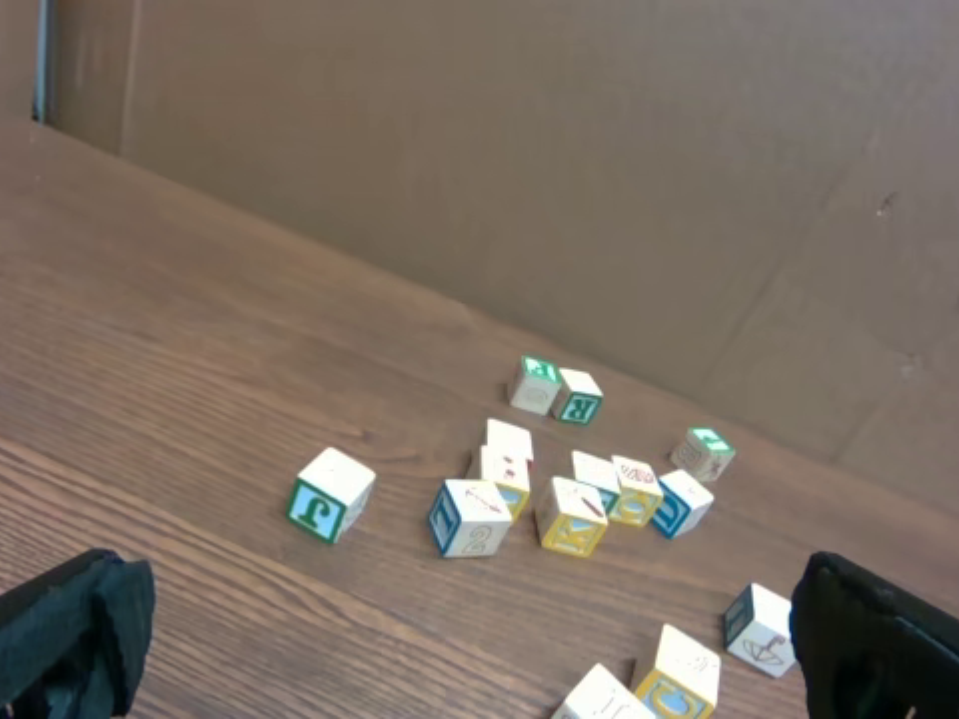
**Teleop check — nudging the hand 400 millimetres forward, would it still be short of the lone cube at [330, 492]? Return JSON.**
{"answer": false}

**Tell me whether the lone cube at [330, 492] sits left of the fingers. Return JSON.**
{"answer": true}

